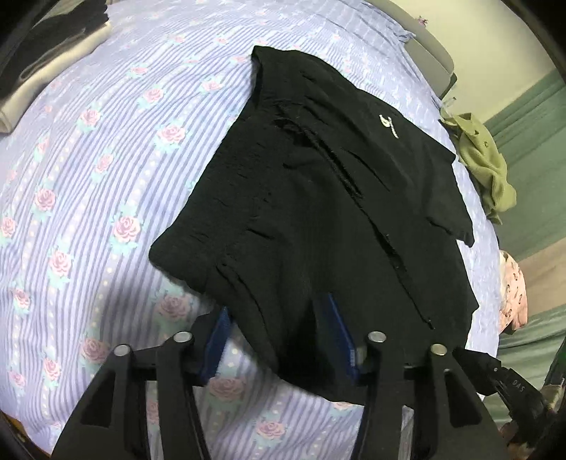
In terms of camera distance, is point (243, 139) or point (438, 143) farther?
point (438, 143)

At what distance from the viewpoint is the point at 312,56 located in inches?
8.87

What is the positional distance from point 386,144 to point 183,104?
0.257m

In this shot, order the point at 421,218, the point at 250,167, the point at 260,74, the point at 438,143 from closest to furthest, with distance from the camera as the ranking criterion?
the point at 250,167, the point at 260,74, the point at 421,218, the point at 438,143

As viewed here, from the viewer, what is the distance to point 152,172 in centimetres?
13.9

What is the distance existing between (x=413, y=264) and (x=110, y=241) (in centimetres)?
28.7

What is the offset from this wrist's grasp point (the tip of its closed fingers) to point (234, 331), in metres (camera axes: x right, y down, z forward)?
(-0.030, 0.024, 0.003)

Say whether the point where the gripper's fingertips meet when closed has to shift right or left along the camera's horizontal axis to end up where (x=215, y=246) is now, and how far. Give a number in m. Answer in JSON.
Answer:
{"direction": "left", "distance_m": 0.041}

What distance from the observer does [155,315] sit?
11.7 centimetres

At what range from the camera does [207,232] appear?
0.136 m

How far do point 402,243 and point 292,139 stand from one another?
0.156 meters

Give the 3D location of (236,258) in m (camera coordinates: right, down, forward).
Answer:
(-0.028, 0.011, 0.138)

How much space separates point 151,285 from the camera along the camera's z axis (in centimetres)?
12.2

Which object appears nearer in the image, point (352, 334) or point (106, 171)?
point (352, 334)

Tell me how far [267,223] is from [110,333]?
0.135 m

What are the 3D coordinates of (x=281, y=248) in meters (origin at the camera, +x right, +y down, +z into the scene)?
(0.001, 0.005, 0.150)

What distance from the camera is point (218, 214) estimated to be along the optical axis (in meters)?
0.141

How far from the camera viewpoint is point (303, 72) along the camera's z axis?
0.197 metres

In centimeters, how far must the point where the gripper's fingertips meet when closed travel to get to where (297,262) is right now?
3.1

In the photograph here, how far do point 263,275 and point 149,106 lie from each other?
187mm

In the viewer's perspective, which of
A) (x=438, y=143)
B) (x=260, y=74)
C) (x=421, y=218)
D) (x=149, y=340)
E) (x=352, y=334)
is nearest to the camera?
(x=352, y=334)

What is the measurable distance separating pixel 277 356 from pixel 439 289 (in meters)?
0.242

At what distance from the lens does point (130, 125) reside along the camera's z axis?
0.138 m

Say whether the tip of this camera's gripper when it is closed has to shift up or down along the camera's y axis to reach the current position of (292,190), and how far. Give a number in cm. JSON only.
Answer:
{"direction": "up", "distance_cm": 7.4}

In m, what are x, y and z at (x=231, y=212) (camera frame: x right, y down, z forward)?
(-0.033, -0.020, 0.144)

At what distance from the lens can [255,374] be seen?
0.429 feet

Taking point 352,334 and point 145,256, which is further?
point 145,256
